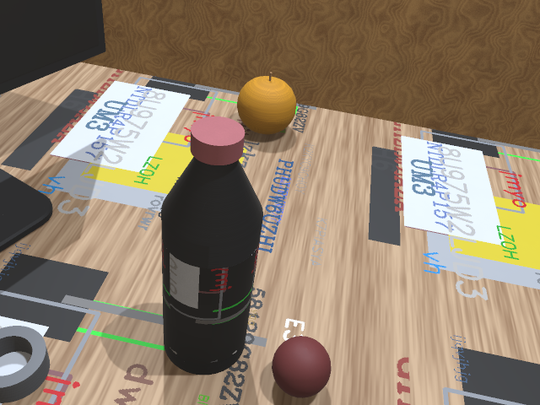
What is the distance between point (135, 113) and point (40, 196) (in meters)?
0.19

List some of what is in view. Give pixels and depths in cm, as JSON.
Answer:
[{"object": "bottle", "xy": [209, 251], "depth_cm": 31.3}, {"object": "ball", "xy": [301, 366], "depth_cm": 36.7}]

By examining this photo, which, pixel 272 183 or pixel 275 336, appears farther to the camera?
pixel 272 183

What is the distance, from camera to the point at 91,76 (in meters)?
0.72

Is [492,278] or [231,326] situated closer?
[231,326]

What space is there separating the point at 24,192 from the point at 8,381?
21.1 centimetres

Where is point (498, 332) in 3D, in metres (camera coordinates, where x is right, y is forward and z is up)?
(0.196, 0.460, -0.112)

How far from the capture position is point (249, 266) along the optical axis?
1.118 feet

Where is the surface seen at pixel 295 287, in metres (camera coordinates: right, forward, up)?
(0.023, 0.473, -0.075)

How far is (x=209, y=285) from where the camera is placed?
333 millimetres

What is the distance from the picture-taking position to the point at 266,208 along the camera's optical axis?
0.55 metres

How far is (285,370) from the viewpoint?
36.9cm

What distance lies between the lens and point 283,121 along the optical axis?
626 mm

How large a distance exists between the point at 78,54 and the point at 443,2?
543 mm

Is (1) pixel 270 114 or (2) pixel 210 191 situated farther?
(1) pixel 270 114

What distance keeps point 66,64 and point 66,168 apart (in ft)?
0.35

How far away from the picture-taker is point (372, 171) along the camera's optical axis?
622mm

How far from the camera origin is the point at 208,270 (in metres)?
0.32
